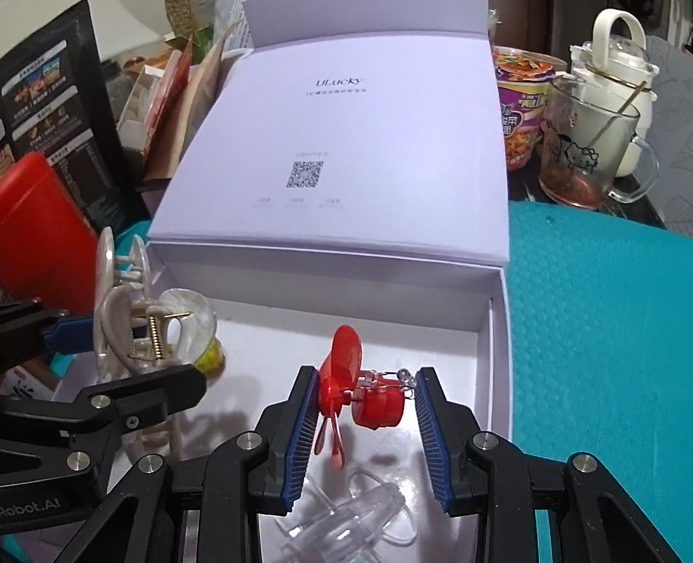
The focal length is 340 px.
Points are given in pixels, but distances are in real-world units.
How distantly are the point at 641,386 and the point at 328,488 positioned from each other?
18.6cm

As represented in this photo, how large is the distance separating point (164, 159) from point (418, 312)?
251 millimetres

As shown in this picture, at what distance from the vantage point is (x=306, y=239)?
16.9 centimetres

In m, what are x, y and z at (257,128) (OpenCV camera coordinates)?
(-0.063, -0.105, 0.212)

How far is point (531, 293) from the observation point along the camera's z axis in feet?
0.627

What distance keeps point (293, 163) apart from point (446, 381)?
0.150m

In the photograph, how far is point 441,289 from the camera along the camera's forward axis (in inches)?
6.50

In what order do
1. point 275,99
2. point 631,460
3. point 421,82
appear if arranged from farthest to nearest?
point 275,99
point 421,82
point 631,460

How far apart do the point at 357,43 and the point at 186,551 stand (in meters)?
0.366

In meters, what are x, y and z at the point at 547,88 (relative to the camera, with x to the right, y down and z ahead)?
(0.176, -0.175, 0.227)

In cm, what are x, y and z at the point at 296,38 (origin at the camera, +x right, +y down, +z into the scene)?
(-5.1, -22.8, 25.6)

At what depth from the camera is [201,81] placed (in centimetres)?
25.3

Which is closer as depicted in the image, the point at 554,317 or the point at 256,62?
the point at 554,317

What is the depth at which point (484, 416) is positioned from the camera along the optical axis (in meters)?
0.131

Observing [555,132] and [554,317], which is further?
[555,132]

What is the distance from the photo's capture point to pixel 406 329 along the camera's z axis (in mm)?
192

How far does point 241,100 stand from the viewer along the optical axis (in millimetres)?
232

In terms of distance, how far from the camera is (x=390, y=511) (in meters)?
0.128

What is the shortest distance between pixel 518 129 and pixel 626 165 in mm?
154

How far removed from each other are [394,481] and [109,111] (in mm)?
364

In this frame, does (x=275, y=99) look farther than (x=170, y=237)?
Yes

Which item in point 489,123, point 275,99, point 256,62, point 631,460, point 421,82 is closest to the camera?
point 631,460

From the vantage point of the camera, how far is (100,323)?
4.22 inches
